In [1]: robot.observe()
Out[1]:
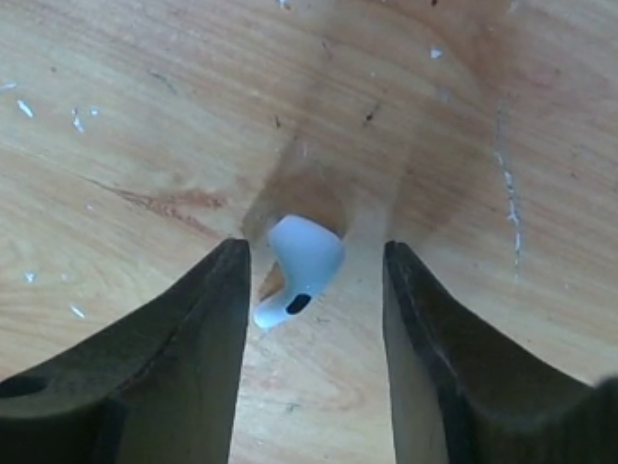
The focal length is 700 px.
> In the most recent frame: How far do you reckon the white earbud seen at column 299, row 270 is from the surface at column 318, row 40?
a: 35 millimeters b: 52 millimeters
b
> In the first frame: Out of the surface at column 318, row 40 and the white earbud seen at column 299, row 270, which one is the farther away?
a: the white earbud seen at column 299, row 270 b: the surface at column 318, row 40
a
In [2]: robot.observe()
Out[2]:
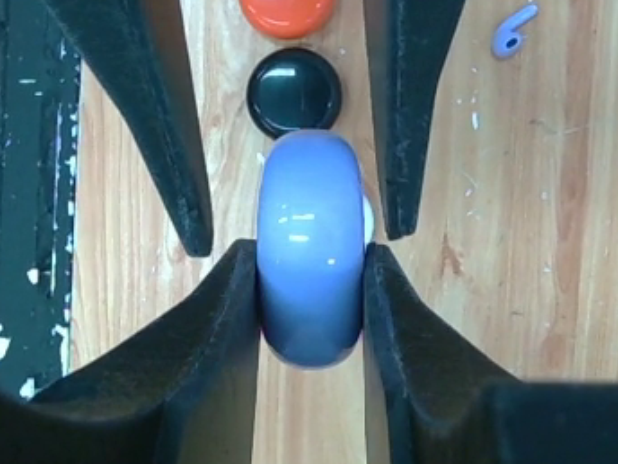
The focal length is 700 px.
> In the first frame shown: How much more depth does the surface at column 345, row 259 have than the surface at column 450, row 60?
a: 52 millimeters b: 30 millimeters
b
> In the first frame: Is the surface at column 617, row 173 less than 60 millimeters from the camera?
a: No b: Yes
a
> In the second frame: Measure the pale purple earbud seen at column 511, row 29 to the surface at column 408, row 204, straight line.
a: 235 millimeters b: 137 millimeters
a
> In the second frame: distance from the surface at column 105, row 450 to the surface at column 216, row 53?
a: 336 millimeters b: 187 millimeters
a
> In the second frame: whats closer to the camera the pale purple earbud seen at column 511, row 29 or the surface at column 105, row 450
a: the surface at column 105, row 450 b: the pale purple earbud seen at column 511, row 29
a
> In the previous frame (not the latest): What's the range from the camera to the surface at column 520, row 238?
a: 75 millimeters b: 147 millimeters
b
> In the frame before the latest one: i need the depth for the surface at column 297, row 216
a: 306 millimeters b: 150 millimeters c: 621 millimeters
b
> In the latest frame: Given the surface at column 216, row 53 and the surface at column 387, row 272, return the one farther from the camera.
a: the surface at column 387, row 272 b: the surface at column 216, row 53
b
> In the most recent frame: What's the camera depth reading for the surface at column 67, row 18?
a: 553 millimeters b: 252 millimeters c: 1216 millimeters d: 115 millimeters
d
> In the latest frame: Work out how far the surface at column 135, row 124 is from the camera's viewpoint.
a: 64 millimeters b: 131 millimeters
b
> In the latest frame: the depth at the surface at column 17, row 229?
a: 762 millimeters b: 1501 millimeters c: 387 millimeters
c
